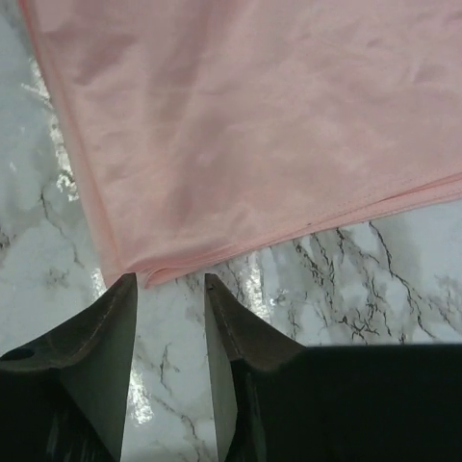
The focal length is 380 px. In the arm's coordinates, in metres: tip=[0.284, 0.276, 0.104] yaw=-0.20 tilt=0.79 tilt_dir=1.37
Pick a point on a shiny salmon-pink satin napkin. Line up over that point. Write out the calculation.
Shiny salmon-pink satin napkin: pixel (233, 127)
Spot straight below the gripper: (175, 253)
Error right in the picture ≈ 0.036 m
Error up in the picture ≈ 0.076 m
Picture right, in the arm's axes = (cos(yaw), sin(yaw)) = (cos(-0.20), sin(-0.20)) = (0.980, -0.199)
Picture up, in the arm's axes = (-sin(yaw), cos(yaw)) = (0.199, 0.980)
Move = error right × picture right + error up × picture up = 0.036 × (0.980, -0.199) + 0.076 × (0.199, 0.980) = (0.050, 0.067) m
New position = tip + move = (0.284, 0.276) + (0.050, 0.067) = (0.334, 0.343) m
Distance to move = √(0.050² + 0.067²) = 0.084 m
Lined up before moving (within 0.02 m)? 0.084 ≥ 0.02, so no
